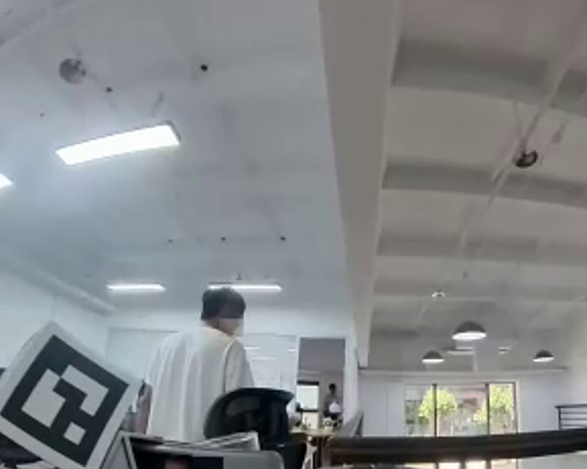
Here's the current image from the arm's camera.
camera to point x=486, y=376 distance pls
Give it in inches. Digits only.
210.8

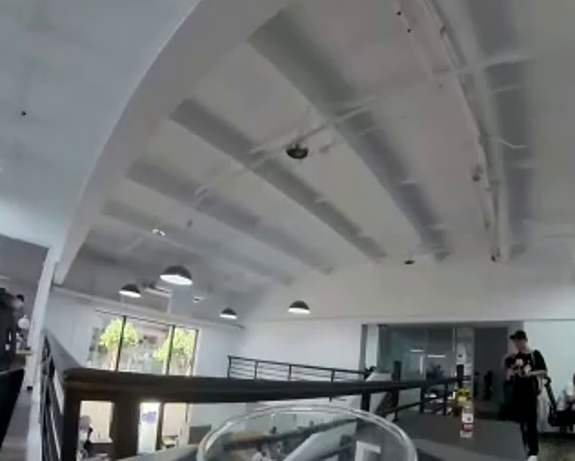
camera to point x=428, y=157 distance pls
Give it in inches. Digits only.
136.8

